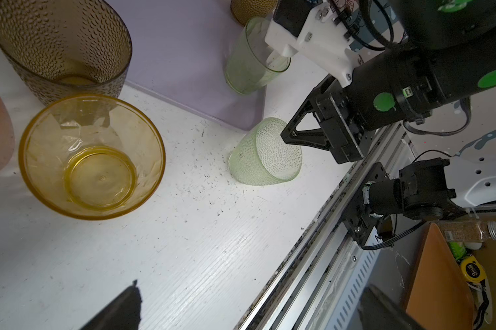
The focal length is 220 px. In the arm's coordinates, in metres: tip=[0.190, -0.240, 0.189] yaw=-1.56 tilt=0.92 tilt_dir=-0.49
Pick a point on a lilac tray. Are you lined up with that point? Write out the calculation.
Lilac tray: at (175, 13)
Where the gripper would land, going straight down: (158, 265)
Error right in the image ≈ -0.015 m (measured parallel to the ground, though from here the point appears right of the landing spot)
Error up in the image ≈ 0.309 m
Image right, in the arm's axes = (cos(yaw), sin(yaw)) = (cos(-1.56), sin(-1.56)) = (0.011, -1.000)
Image up, in the arm's axes = (-sin(yaw), cos(yaw)) = (1.000, 0.011)
Move = error right · image right + error up · image up = -0.015 · (0.011, -1.000) + 0.309 · (1.000, 0.011) = (0.309, 0.018) m
Target = tip + move = (0.190, -0.240) + (0.309, 0.018) = (0.499, -0.222) m
Length of the move = √(0.309² + 0.018²) = 0.310 m
Lined up (within 0.02 m)? 0.310 ≥ 0.02, so no
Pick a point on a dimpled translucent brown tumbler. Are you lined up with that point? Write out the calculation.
Dimpled translucent brown tumbler: at (60, 34)
Where the gripper would land, going straight down: (158, 265)
Error right in the image ≈ -0.110 m
Error up in the image ≈ 0.179 m
Image right, in the arm's axes = (cos(yaw), sin(yaw)) = (cos(-1.56), sin(-1.56)) = (0.011, -1.000)
Image up, in the arm's axes = (-sin(yaw), cos(yaw)) = (1.000, 0.011)
Move = error right · image right + error up · image up = -0.110 · (0.011, -1.000) + 0.179 · (1.000, 0.011) = (0.178, 0.112) m
Target = tip + move = (0.190, -0.240) + (0.178, 0.112) = (0.368, -0.128) m
Length of the move = √(0.178² + 0.112²) = 0.210 m
Lined up (within 0.02 m)? 0.210 ≥ 0.02, so no
